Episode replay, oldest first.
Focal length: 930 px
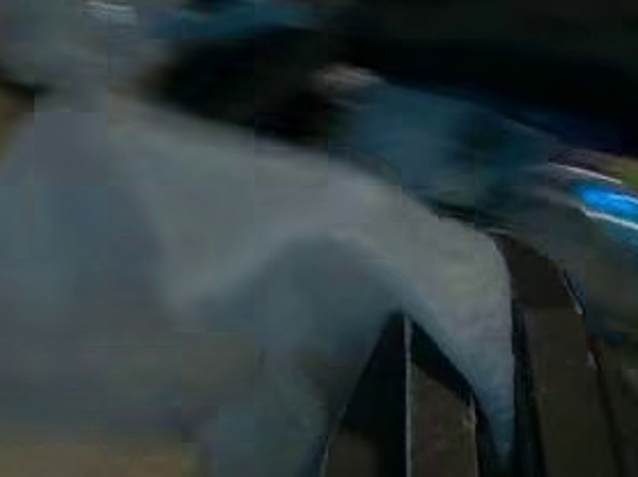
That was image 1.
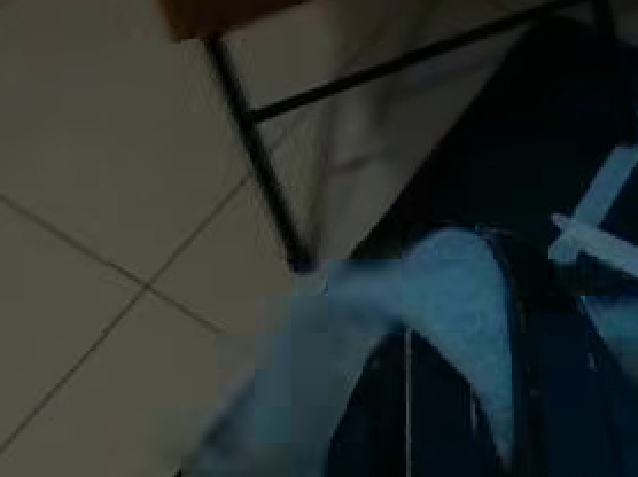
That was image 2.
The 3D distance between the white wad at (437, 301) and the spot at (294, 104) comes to 84.4 centimetres.
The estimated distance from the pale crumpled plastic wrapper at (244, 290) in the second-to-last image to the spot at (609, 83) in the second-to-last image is 22.6 centimetres.
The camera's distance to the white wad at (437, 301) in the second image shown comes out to 9.0 centimetres.
